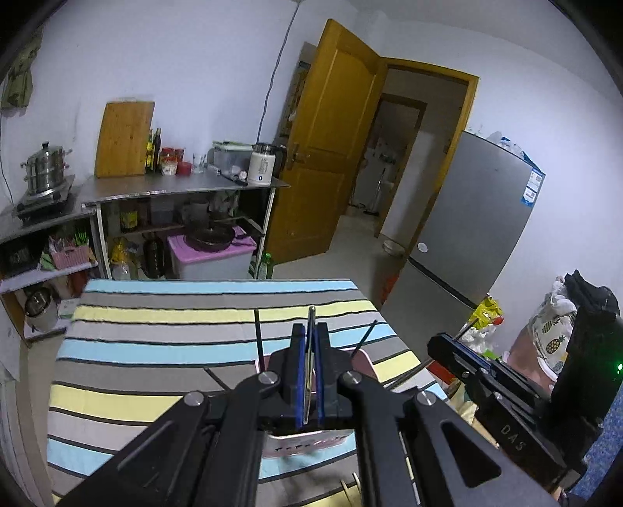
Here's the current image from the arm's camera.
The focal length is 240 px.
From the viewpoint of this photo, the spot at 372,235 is 3.24 meters away.
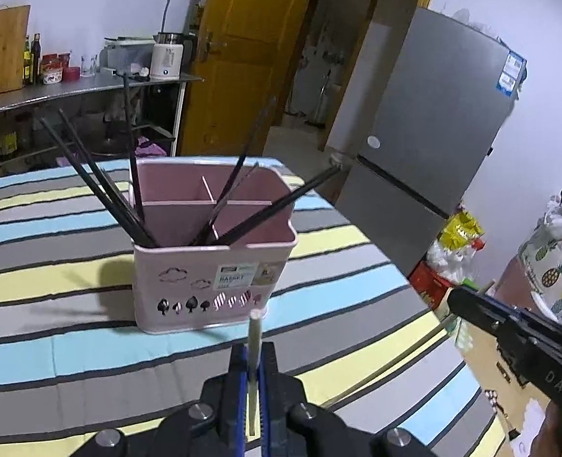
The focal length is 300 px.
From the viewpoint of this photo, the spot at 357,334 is 0.34 meters away.
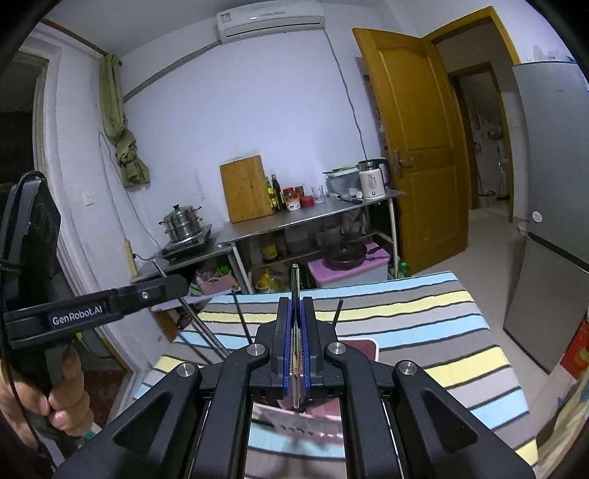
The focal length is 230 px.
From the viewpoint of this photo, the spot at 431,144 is 1.32 meters away.
